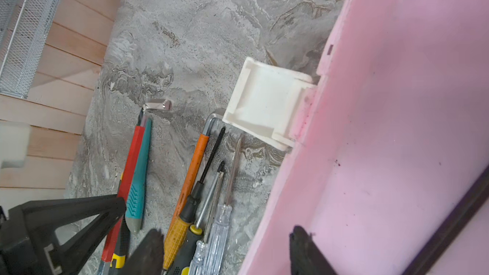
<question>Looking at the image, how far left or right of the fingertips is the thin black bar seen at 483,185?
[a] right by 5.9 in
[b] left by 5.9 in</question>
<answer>a</answer>
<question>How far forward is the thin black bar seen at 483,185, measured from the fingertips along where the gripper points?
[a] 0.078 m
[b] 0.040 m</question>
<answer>b</answer>
